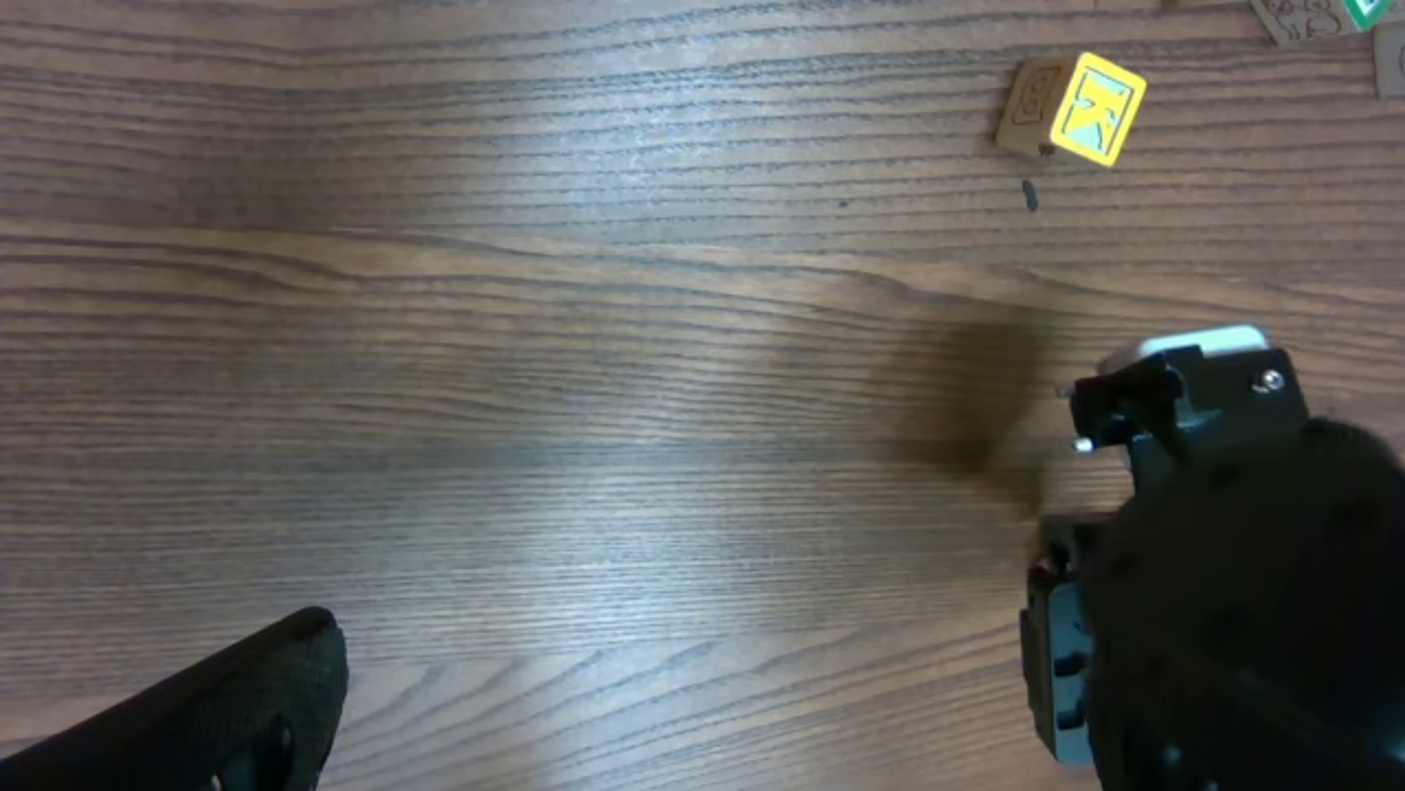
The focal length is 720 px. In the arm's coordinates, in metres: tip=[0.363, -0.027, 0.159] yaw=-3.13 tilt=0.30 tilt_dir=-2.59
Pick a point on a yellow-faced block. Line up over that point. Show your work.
Yellow-faced block: pixel (1076, 97)
Where the gripper would land: (581, 353)
Offset right in the image ~ 0.163 m
Offset up in the image ~ 0.086 m
Image right, in the arm's axes = (cos(yaw), sin(yaw)) = (cos(-3.13), sin(-3.13)) = (-1.000, -0.012)
Image up, in the arm's axes = (-sin(yaw), cos(yaw)) = (0.012, -1.000)
Move = offset right * image right + offset up * image up = 0.163 * (-1.000, -0.012) + 0.086 * (0.012, -1.000) = (-0.162, -0.088) m
Target = tip + move = (0.363, -0.027) + (-0.162, -0.088) = (0.201, -0.115) m
Length of the move = sqrt((-0.162)**2 + (-0.088)**2) = 0.184 m
Lined up to begin with (within 0.02 m)? 0.184 >= 0.02, so no
